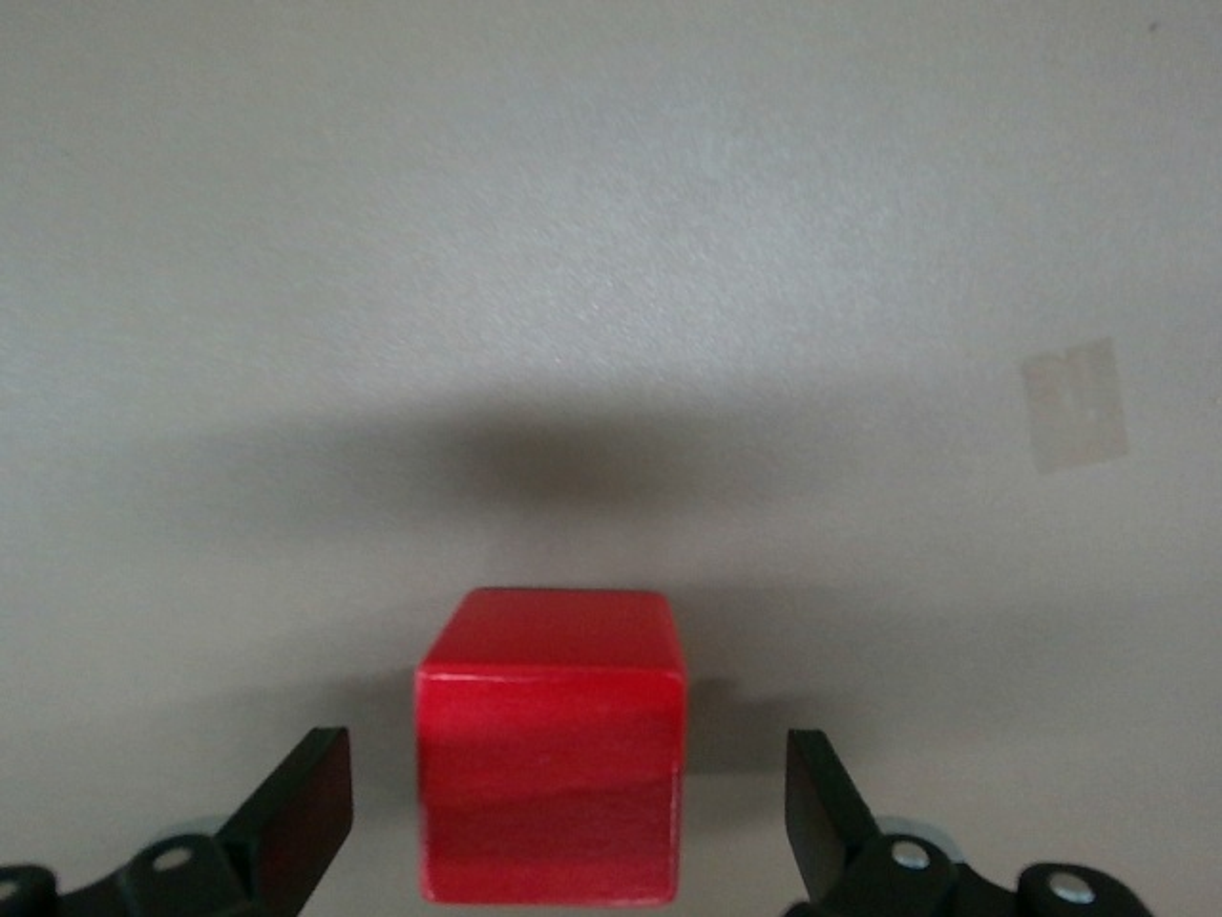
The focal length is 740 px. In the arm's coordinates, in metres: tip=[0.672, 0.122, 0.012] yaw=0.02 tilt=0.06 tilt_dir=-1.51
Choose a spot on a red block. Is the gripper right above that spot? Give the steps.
Red block: at (548, 688)
Going straight down, the gripper lands at: (570, 746)
Offset right in the picture ≈ -0.001 m
Offset up in the picture ≈ 0.028 m
Picture right, in the arm's axes = (cos(yaw), sin(yaw)) = (cos(0.02), sin(0.02)) = (1.000, 0.020)
Picture up, in the arm's axes = (-sin(yaw), cos(yaw)) = (-0.020, 1.000)
Move = offset right × picture right + offset up × picture up = -0.001 × (1.000, 0.020) + 0.028 × (-0.020, 1.000) = (-0.002, 0.028) m
New position = tip + move = (0.672, 0.122) + (-0.002, 0.028) = (0.670, 0.150) m
Length of the move = √((-0.002)² + 0.028²) = 0.028 m
Lined up (within 0.02 m)? 0.028 ≥ 0.02, so no
